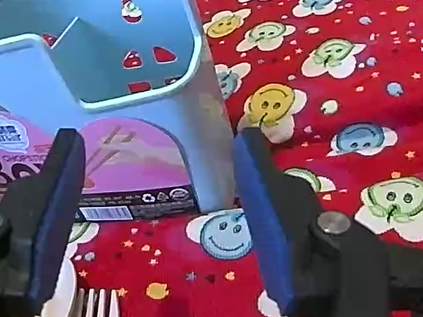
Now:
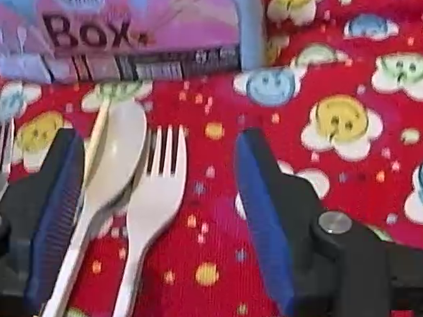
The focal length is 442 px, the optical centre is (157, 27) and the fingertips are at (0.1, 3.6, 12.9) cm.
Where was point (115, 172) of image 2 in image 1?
out of view
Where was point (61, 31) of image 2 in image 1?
out of view
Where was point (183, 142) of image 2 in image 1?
[115, 307]
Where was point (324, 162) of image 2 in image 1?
out of view
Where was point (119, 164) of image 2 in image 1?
out of view
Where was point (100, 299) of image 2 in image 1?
out of view
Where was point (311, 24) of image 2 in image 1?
[290, 141]
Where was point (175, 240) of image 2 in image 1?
out of view
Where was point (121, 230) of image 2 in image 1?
out of view
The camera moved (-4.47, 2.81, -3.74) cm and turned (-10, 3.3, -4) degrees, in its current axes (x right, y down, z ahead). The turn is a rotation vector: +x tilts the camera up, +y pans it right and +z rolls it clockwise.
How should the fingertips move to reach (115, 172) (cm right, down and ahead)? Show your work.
In image 1: out of view, so can't triangulate
Depth by eye: about 19.8 cm
Right of the camera: about -1.9 cm
Down from the camera: about 6.7 cm
Offset = (right, down, depth) - fingertips = (-1.9, 6.7, 19.8) - (0.1, 3.6, 12.9) = (-2.0, 3.1, 6.9) cm
Between the fingers? no
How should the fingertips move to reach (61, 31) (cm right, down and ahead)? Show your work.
In image 1: out of view, so can't triangulate
Depth by eye: about 25.0 cm
Right of the camera = (x - centre x) * depth / focal length = (61 - 157) * 25.0 / 442 = -5.4 cm
Down from the camera = (y - centre y) * depth / focal length = (31 - 27) * 25.0 / 442 = 0.2 cm
Offset = (right, down, depth) - fingertips = (-5.4, 0.2, 25.0) - (0.1, 3.6, 12.9) = (-5.5, -3.4, 12.1) cm
Between the fingers? no
